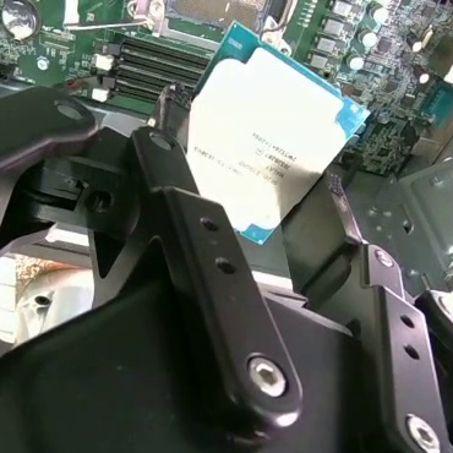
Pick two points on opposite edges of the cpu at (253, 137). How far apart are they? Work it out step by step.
Actual size ≈ 4.1 cm
Endpoints: (193, 96), (316, 180)
Apparent size = √((316 − 193)² + (180 − 96)²) = 149 px
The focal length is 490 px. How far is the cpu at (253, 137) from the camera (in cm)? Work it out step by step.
Distance = focal length × actual size / apparent size = 490 × 4.1 / 149 = 13.5 cm
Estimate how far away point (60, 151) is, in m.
0.092
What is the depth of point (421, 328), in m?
0.090
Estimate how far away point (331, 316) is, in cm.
10.7
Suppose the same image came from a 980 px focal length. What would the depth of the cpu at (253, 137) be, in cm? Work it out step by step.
Distance = focal length × actual size / apparent size = 980 × 4.1 / 149 = 27.0 cm
